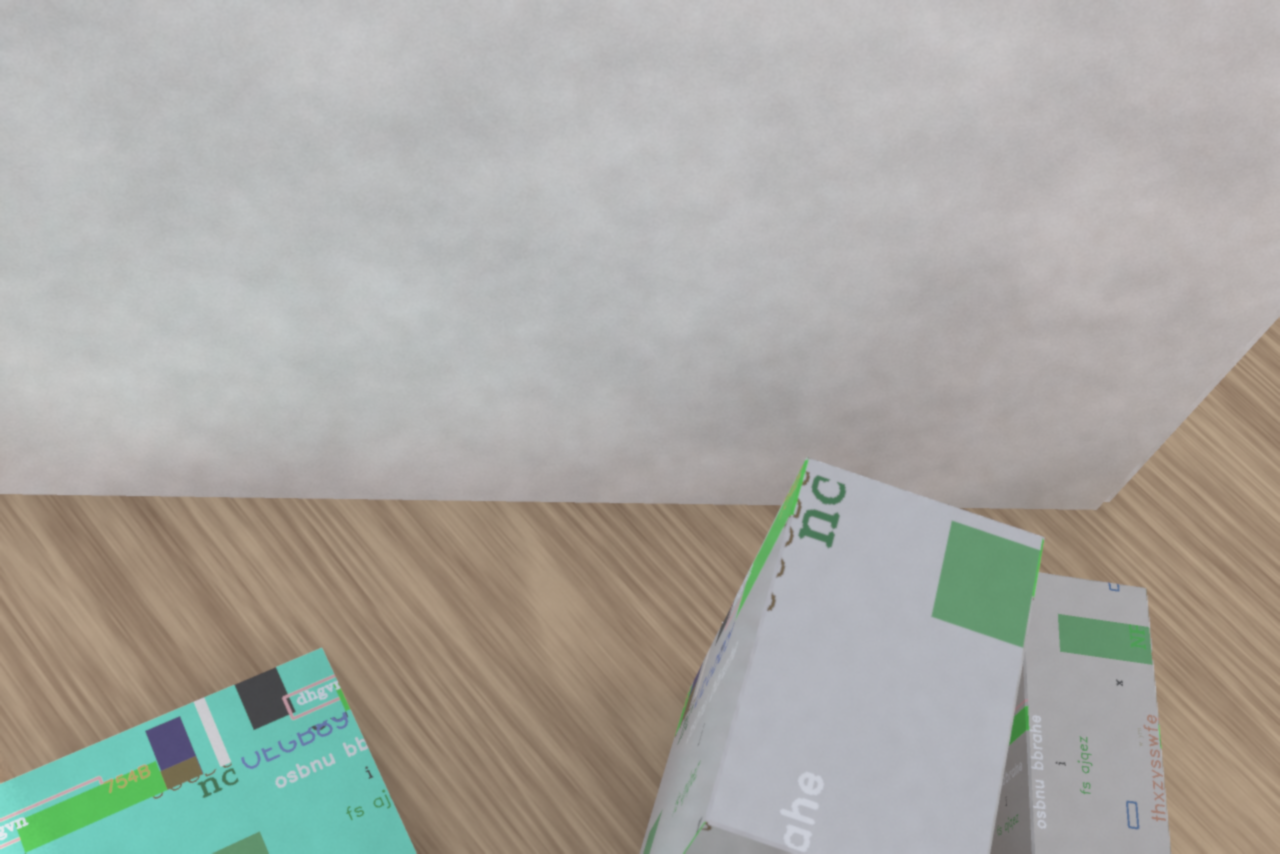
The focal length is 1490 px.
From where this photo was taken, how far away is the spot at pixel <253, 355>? Approximately 18.0in.
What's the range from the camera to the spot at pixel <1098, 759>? Approximately 19.3in.
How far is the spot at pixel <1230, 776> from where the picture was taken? Approximately 21.2in.
